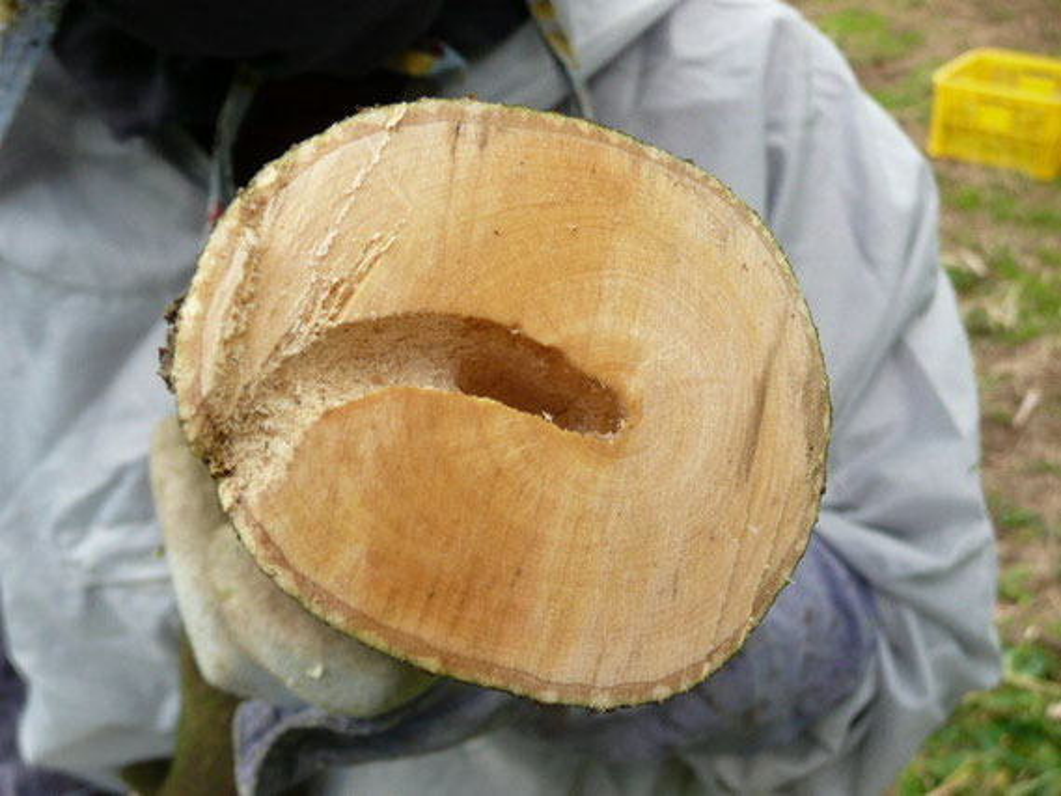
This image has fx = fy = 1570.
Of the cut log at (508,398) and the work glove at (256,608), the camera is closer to the cut log.
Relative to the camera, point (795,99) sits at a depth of 619 mm.
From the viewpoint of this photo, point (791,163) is 609 mm away.
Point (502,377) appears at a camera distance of 378 mm.
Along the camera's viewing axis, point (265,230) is 366 mm out.
